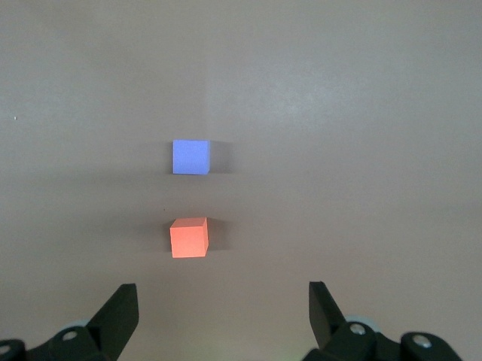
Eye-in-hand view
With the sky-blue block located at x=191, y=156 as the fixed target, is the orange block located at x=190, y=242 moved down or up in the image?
up
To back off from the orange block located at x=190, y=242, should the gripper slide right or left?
right
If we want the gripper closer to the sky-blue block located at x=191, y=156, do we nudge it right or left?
left
